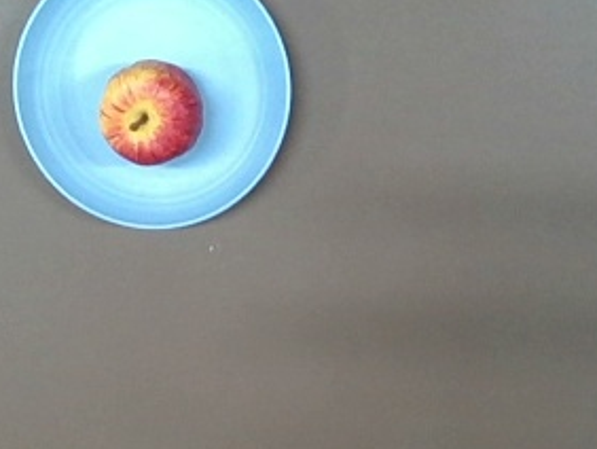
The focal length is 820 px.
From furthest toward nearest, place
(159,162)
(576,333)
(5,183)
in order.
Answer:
(576,333), (5,183), (159,162)

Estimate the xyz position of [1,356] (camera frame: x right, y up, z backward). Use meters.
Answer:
(-0.239, -0.106, -0.644)

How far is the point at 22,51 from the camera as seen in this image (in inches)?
22.94

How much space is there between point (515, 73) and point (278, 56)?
178 mm

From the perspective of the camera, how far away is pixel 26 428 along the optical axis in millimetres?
656

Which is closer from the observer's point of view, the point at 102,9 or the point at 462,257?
the point at 102,9

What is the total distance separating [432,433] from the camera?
0.670 metres

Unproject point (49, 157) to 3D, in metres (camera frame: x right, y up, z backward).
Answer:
(-0.184, 0.049, -0.601)

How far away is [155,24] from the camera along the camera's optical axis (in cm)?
59.6

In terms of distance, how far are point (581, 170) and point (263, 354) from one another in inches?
11.15

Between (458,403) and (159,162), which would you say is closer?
(159,162)

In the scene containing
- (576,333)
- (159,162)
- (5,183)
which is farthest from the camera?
(576,333)

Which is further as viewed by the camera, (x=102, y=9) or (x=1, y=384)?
(x=1, y=384)

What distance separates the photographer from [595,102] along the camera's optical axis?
62.7 centimetres

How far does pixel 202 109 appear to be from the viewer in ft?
1.909

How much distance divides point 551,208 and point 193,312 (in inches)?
11.36

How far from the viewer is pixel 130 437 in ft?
2.167

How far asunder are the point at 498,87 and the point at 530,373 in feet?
0.751

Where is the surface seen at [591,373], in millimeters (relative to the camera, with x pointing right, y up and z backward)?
(236, -121, -666)

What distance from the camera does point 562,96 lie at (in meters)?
0.625

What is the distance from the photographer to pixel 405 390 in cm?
66.2

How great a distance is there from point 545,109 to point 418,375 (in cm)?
22.8

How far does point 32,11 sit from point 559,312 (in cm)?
46.4
